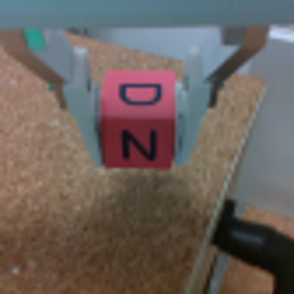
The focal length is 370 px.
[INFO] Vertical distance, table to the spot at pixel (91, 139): 54 mm
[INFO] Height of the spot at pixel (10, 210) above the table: 0 mm
